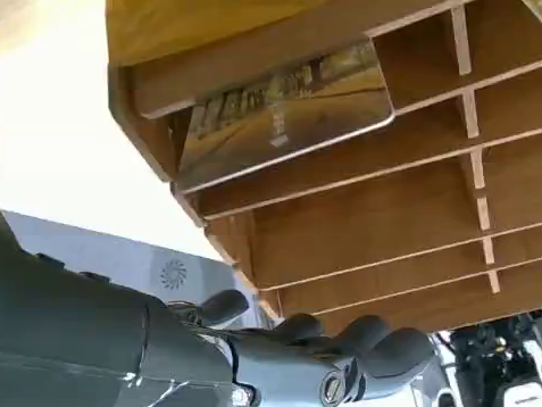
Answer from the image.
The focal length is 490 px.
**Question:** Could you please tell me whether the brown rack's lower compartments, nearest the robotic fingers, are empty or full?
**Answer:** The compartments nearest the fingers look empty.

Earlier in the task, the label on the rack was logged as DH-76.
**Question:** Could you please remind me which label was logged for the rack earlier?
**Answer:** The label logged for the rack was DH-76.

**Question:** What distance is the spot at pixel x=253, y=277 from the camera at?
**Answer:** about 9.0 inches

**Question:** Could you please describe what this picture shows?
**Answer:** A dark robotic hand is beside a brown slotted rack that has a card with a golden-brown picture in one of its slots, with a bright white area to the left.

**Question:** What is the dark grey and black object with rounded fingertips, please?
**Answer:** A robotic hand

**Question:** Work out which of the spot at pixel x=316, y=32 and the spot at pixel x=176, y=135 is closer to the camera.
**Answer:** the spot at pixel x=316, y=32

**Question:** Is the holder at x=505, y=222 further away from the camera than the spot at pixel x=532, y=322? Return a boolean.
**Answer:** false

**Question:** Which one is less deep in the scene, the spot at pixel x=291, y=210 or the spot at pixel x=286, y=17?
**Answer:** the spot at pixel x=286, y=17

